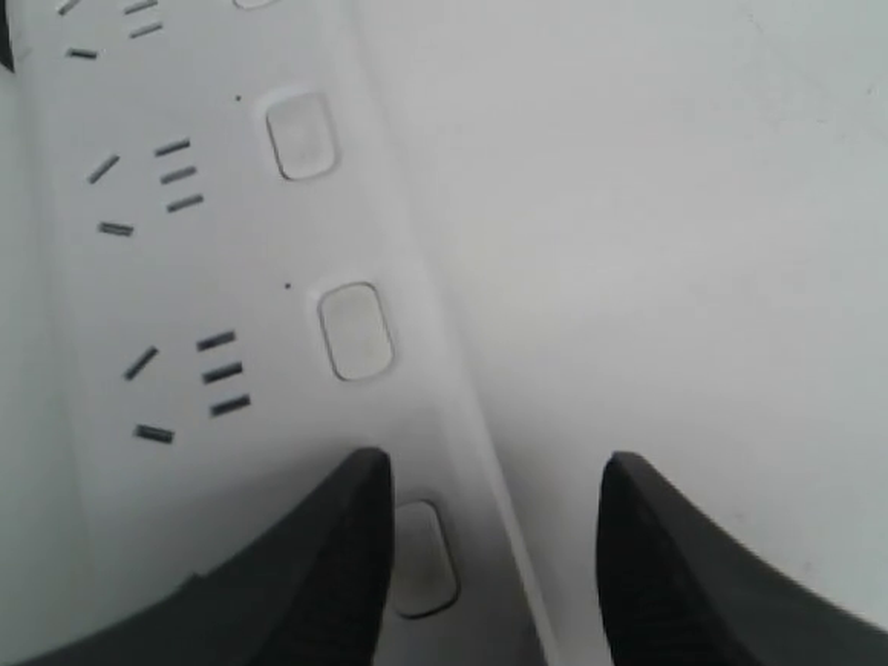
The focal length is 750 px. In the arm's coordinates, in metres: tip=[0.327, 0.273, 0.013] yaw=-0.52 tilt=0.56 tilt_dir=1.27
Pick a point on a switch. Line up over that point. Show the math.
Switch: at (423, 559)
Going straight down, the gripper lands at: (495, 547)
Offset right in the picture ≈ -0.012 m
Offset up in the picture ≈ -0.002 m
Picture right, in the arm's axes = (cos(yaw), sin(yaw)) = (cos(-0.52), sin(-0.52)) = (0.868, -0.497)
Picture up, in the arm's axes = (-sin(yaw), cos(yaw)) = (0.497, 0.868)
Move = offset right × picture right + offset up × picture up = -0.012 × (0.868, -0.497) + (-0.002) × (0.497, 0.868) = (-0.011, 0.004) m
Target = tip + move = (0.327, 0.273) + (-0.011, 0.004) = (0.316, 0.277) m
Distance to move = √((-0.011)² + 0.004²) = 0.012 m
Lined up already (within 0.02 m)? 0.012 < 0.02, so yes
